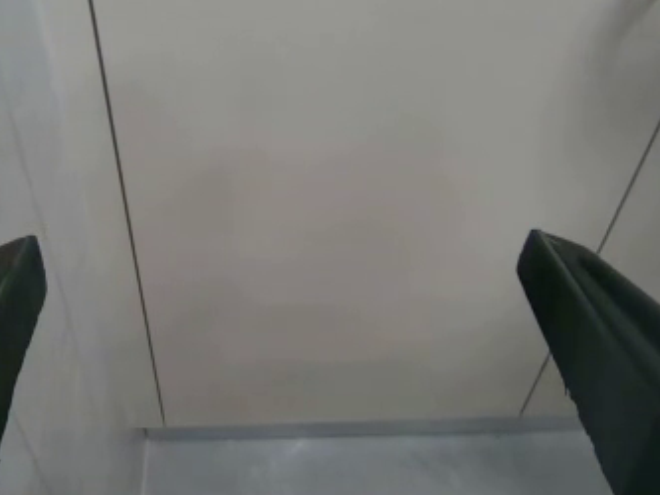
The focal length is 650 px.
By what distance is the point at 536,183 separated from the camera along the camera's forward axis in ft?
1.739

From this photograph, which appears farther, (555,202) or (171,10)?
(555,202)

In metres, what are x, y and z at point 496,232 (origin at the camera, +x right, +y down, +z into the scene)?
(0.135, -0.012, 0.562)

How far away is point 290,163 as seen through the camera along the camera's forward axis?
1.639 feet

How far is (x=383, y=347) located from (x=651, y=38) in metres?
0.346

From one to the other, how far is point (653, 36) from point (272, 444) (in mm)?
593

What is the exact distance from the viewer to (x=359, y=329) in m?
0.636

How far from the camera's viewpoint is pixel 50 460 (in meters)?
0.400

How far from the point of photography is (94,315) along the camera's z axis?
20.68 inches

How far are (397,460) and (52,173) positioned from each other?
22.45 inches

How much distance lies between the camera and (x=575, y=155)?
20.28 inches

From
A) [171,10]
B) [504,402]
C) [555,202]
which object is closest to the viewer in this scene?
[171,10]

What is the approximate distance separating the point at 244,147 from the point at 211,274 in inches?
5.26

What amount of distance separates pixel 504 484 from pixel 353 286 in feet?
1.258

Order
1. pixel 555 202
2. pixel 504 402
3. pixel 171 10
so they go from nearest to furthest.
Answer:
1. pixel 171 10
2. pixel 555 202
3. pixel 504 402

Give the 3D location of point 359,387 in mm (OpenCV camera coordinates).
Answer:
(30, 151, 701)

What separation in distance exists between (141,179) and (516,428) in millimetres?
604

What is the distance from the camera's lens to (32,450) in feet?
1.204

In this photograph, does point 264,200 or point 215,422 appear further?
point 215,422

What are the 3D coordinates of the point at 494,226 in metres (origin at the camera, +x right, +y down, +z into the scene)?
(0.133, -0.017, 0.559)

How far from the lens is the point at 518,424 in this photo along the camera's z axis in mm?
857

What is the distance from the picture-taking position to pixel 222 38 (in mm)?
429
